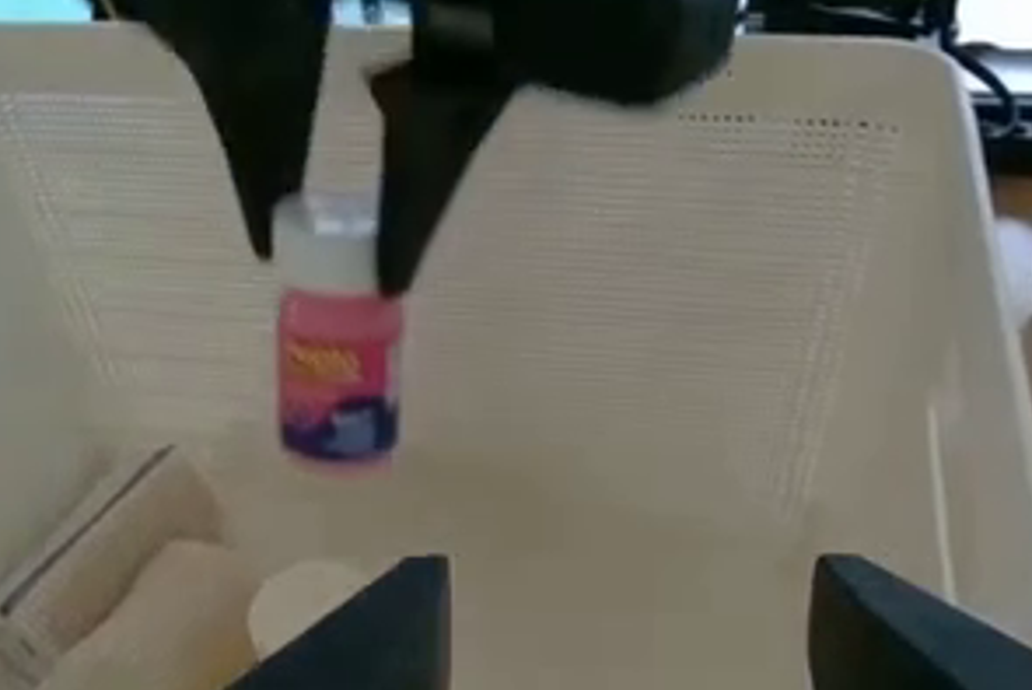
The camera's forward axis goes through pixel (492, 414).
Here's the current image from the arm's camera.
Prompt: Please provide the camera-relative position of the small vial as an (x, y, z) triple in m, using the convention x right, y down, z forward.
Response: (-0.045, -0.028, 0.326)

